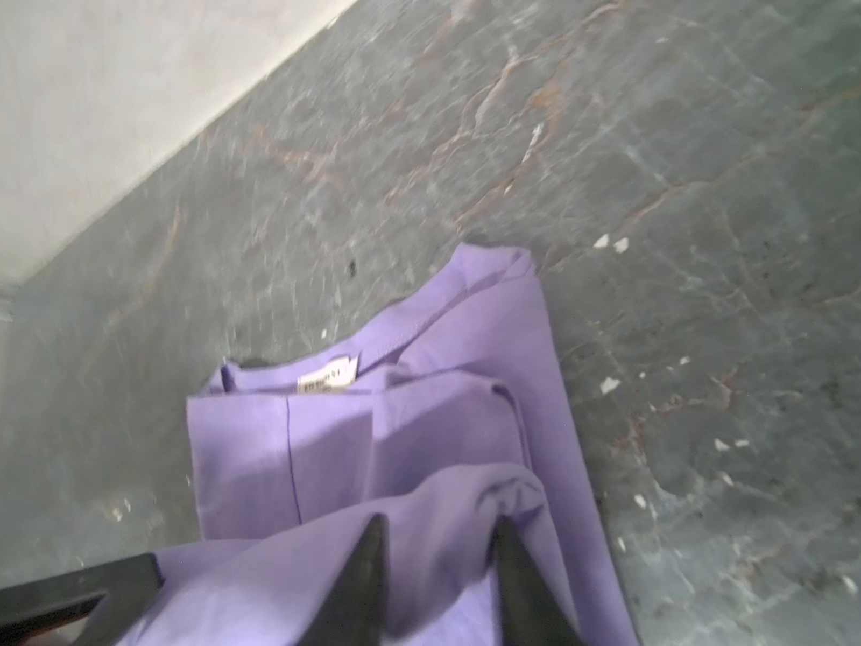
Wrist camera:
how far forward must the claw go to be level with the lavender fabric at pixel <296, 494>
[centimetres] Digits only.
6.9
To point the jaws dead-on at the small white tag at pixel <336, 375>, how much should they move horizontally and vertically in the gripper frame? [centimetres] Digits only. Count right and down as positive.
-5.3, 2.2
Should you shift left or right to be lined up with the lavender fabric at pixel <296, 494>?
left
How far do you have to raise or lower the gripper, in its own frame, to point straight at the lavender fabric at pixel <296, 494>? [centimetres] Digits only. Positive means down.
7.0
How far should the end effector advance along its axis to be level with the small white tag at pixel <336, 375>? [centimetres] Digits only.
9.8
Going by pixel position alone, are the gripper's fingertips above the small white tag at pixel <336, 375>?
no
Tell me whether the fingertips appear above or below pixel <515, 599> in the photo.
above
